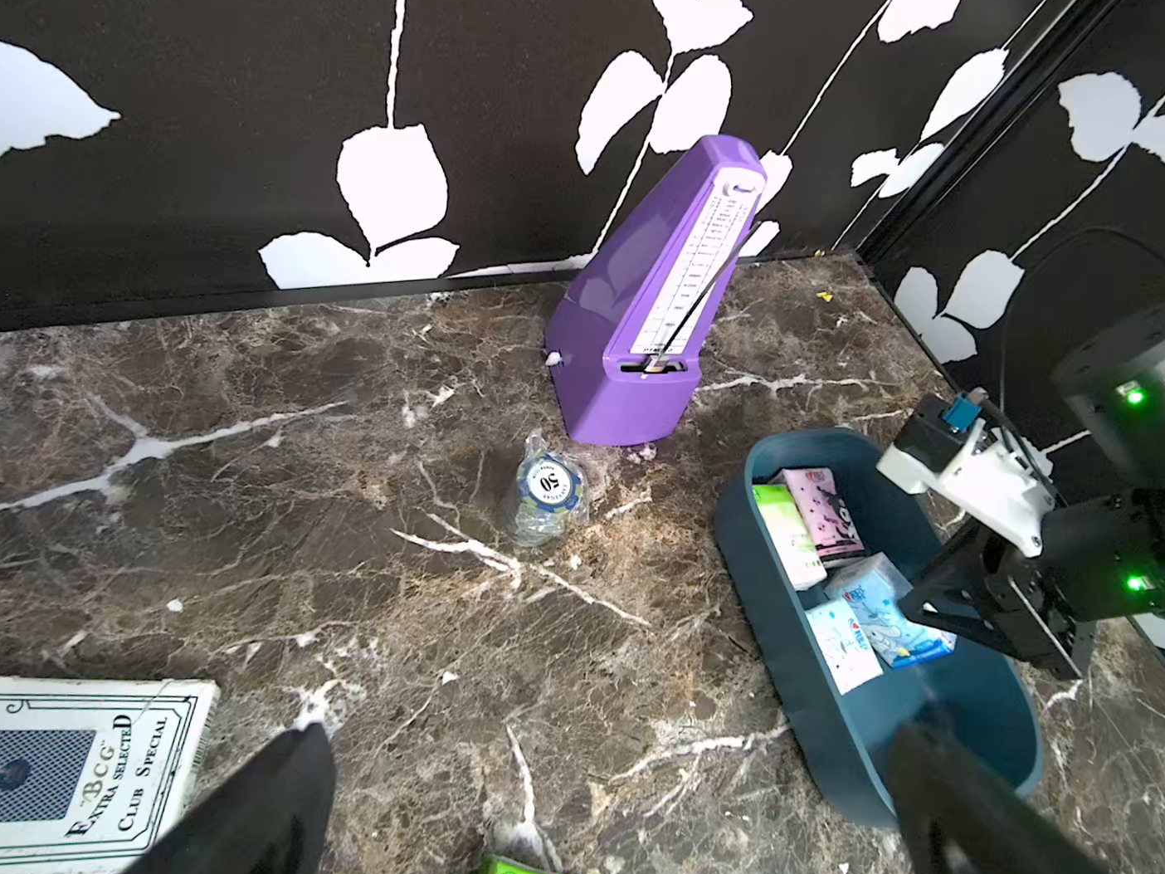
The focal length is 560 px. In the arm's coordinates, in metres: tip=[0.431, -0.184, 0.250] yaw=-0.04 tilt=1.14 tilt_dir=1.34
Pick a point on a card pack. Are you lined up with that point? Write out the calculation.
Card pack: at (30, 784)
Where the gripper would land if lowered straight down: (438, 836)
Gap right in the picture ~ -0.157 m
Gap up in the picture ~ 0.012 m
Picture right, in the arm's axes = (cos(yaw), sin(yaw)) = (cos(-0.04), sin(-0.04)) = (0.999, -0.040)
Picture up, in the arm's axes = (-sin(yaw), cos(yaw)) = (0.040, 0.999)
Move = gap right * picture right + gap up * picture up = -0.157 * (0.999, -0.040) + 0.012 * (0.040, 0.999) = (-0.156, 0.018) m
New position = tip + move = (0.431, -0.184) + (-0.156, 0.018) = (0.275, -0.166) m
Distance to move = sqrt((-0.156)**2 + 0.018**2) = 0.157 m
Lined up (within 0.02 m)? 0.157 >= 0.02, so no
